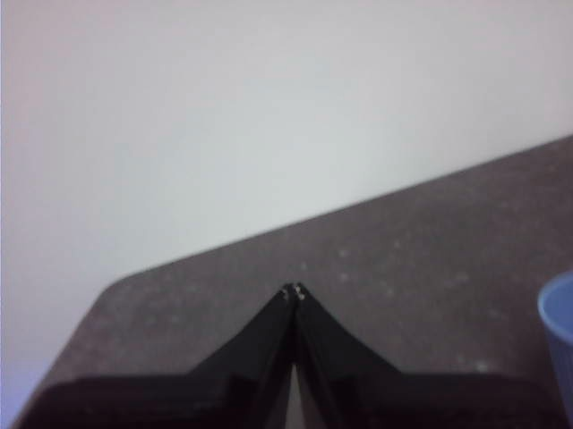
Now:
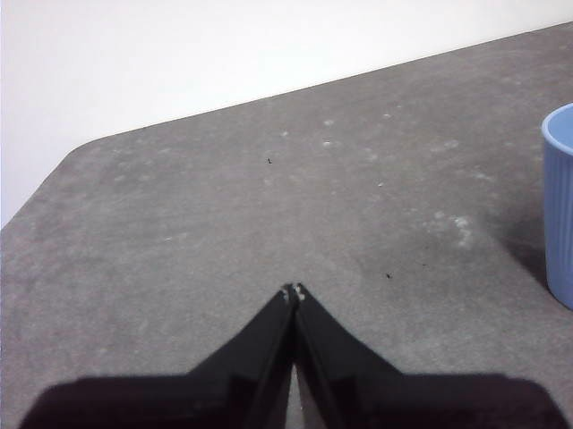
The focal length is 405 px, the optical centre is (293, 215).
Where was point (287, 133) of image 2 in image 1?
[306, 266]
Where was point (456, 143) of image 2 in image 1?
[465, 275]
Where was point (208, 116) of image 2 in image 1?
[230, 248]
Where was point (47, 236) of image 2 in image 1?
hidden
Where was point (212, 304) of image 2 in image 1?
out of view
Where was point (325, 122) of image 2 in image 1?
[340, 254]
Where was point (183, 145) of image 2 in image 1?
[209, 281]
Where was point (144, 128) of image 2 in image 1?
[172, 263]
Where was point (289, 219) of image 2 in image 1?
hidden
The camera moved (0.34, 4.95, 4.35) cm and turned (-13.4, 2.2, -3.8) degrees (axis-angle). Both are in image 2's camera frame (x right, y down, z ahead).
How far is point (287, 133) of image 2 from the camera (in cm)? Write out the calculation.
Same point in image 1: (306, 266)
Lens distortion: small
With the camera's turn undone = (306, 266) rotated by (13.4, -2.2, 3.8) degrees = (290, 171)
Shift in y = 171 - 133 = 38 px
Pixels from centre = 171 - 215 = -44 px
Depth = (focal length · move down - pixels from centre · move ahead) / shift = (405 · 4.95 - (-44) · 4.35) / 38 = (2004.75 - (-191.4)) / 38 = 2196.15 / 38 = 57.8 cm
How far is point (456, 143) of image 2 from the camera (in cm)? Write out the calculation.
Same point in image 1: (465, 275)
Lens distortion: small
With the camera's turn undone = (465, 275) rotated by (13.4, -2.2, 3.8) degrees = (444, 190)
Shift in y = 190 - 143 = 47 px
Pixels from centre = 190 - 215 = -25 px
Depth = (focal length · move down - pixels from centre · move ahead) / shift = (405 · 4.95 - (-25) · 4.35) / 47 = (2004.75 - (-108.75)) / 47 = 2113.5 / 47 = 45.0 cm
